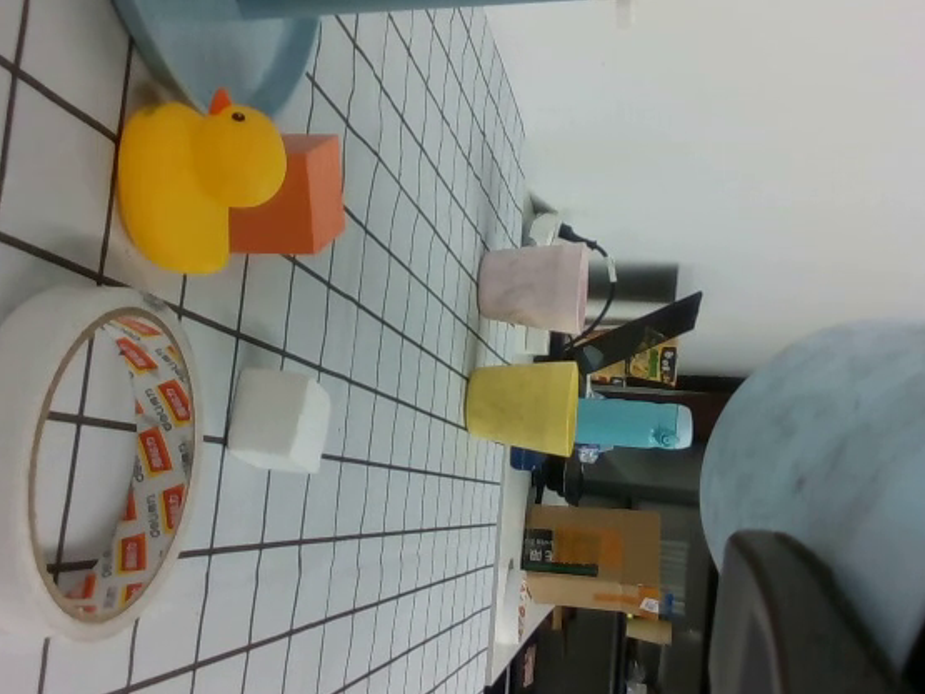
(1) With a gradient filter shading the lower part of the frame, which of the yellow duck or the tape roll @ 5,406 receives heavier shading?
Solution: The tape roll
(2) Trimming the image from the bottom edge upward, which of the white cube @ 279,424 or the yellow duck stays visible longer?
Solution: The yellow duck
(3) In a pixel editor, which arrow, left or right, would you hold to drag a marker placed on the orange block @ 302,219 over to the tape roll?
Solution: Left
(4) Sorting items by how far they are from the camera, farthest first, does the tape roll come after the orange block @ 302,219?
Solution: Yes
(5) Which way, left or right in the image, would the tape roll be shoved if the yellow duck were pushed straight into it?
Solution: Left
